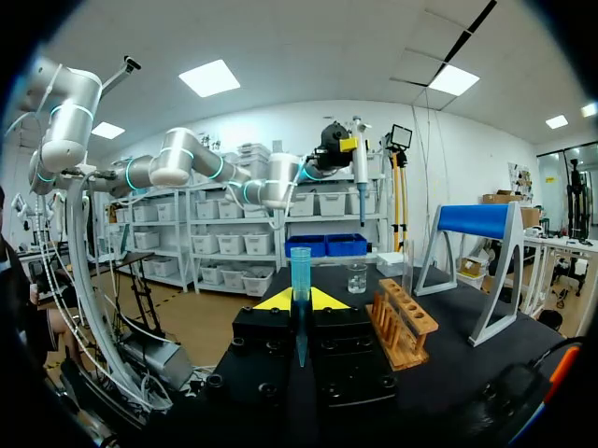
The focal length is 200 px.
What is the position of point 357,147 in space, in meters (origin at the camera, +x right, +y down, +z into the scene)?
(0.107, -0.138, 0.362)

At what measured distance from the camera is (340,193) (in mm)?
1919

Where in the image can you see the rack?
(404, 322)

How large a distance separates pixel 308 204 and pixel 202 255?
141.2 cm

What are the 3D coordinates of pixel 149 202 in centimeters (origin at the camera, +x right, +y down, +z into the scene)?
(-268.5, -27.9, 268.7)

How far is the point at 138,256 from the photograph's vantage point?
114.1cm

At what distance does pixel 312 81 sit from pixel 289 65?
43.0 cm

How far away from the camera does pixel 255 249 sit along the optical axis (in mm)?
2129

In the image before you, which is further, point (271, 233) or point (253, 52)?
point (271, 233)

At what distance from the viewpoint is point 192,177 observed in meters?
2.17

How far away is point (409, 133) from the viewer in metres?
1.68

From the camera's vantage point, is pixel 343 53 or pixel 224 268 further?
pixel 224 268

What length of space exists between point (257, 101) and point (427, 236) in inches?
123.66

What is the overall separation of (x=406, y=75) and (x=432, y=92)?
0.62 m

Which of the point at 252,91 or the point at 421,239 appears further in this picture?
the point at 421,239

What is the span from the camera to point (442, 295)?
44.8 centimetres

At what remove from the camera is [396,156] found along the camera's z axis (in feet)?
5.91

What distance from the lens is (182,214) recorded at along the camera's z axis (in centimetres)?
239.7
